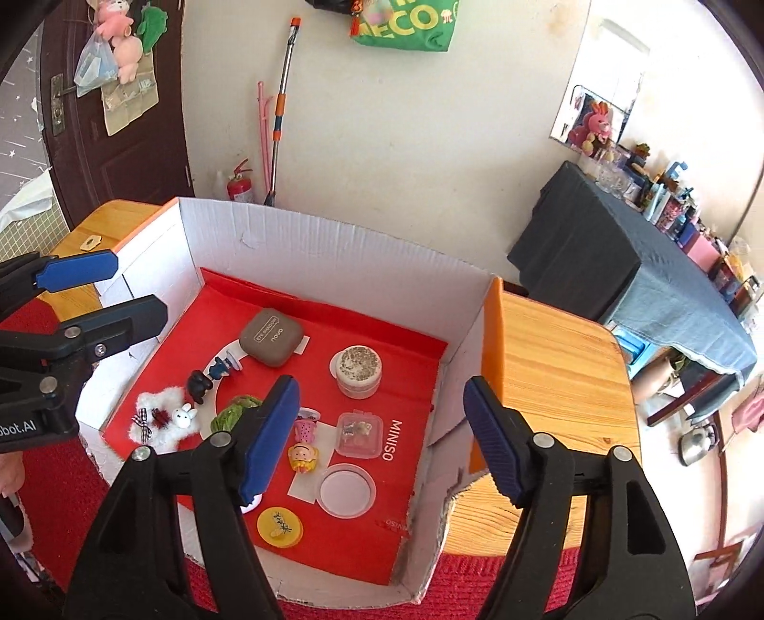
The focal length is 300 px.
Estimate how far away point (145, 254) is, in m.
0.185
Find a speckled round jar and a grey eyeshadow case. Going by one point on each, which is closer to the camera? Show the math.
Speckled round jar: at (358, 369), depth ≈ 20.9 cm
Grey eyeshadow case: at (271, 338), depth ≈ 23.0 cm
Comparison: 20.9 < 23.0
Closer: speckled round jar
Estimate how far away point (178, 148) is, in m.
1.176
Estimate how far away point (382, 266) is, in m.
0.213
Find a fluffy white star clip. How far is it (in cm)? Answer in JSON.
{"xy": [164, 415], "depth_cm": 16.8}
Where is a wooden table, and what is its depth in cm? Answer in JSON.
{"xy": [548, 358], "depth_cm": 28.8}
